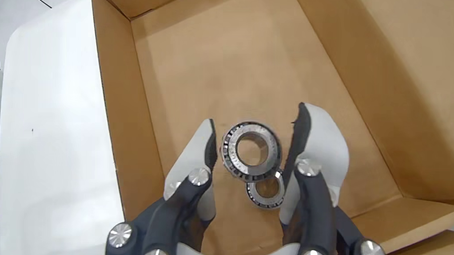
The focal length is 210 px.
Is the claim 'the brown cardboard box at (386,13) is not on the left side of the photo' correct?
yes
If the robot turned its wrist camera as little as possible so that the brown cardboard box at (386,13) ended up dead centre, would it turn right or left?
right
